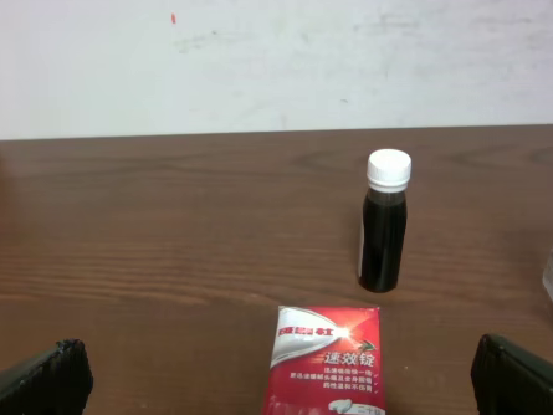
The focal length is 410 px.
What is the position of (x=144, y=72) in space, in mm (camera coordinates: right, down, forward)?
(-184, -189, 564)

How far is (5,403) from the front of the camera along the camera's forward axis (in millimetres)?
66

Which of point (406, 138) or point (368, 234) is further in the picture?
point (406, 138)

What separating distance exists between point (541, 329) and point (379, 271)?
4.74 inches

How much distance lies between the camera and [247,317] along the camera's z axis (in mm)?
315

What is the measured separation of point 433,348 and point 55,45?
1.945 ft

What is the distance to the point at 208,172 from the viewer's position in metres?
0.514

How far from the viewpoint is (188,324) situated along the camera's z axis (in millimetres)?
313

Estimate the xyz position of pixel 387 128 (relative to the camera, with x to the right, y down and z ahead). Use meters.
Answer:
(0.159, -0.114, 0.585)

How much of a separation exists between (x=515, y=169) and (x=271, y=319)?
13.87 inches

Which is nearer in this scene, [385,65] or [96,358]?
[96,358]

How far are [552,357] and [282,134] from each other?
16.60 inches

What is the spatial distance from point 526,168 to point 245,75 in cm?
37.2

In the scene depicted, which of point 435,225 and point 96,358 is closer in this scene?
point 96,358

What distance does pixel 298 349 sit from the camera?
218mm

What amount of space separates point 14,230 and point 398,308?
1.323 feet

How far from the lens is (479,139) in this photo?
54.3cm

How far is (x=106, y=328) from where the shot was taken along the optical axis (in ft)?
1.029

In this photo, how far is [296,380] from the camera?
0.203 meters

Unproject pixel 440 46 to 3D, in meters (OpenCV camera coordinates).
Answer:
(0.210, -0.206, 0.521)

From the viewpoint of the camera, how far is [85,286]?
1.164 ft

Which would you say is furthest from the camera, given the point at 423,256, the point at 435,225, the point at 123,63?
the point at 123,63

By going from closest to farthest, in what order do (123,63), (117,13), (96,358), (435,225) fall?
(96,358)
(435,225)
(117,13)
(123,63)
